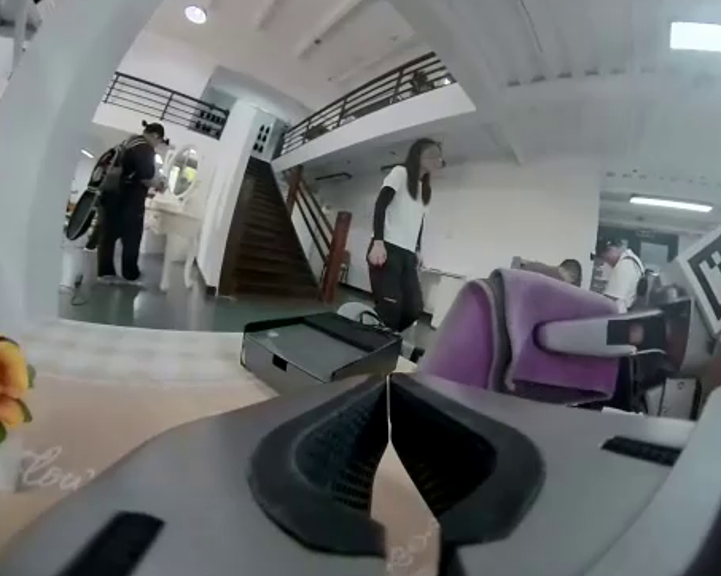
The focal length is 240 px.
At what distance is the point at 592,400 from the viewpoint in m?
0.149

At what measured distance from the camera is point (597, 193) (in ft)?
5.887

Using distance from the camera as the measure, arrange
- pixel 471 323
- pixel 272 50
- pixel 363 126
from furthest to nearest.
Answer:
pixel 272 50 → pixel 363 126 → pixel 471 323

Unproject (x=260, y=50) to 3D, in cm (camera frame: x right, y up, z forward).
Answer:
(-244.3, 520.4, 371.7)

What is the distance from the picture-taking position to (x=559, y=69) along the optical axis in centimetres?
105.7

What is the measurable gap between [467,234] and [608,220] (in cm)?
177.4

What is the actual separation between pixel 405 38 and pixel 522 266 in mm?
4643

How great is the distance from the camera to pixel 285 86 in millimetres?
4531

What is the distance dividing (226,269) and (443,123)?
2745 mm

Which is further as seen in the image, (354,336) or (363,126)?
(363,126)

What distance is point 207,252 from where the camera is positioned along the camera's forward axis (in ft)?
8.400

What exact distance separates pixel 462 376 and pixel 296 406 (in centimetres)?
17.1

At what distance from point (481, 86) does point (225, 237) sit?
9.086 feet

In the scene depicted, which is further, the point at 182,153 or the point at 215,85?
the point at 215,85

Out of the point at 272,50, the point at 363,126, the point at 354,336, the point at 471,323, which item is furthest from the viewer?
the point at 272,50

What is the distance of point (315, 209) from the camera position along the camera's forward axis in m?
4.024

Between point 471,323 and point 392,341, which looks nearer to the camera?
point 471,323

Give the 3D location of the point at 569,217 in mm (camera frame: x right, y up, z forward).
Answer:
(2339, 747, 2046)

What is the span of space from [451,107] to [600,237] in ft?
7.366

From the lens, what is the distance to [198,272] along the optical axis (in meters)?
2.929

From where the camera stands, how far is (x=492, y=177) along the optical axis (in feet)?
8.693

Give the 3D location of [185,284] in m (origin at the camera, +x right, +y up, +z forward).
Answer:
(-1.899, 0.001, 2.356)

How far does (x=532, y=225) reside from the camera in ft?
7.670
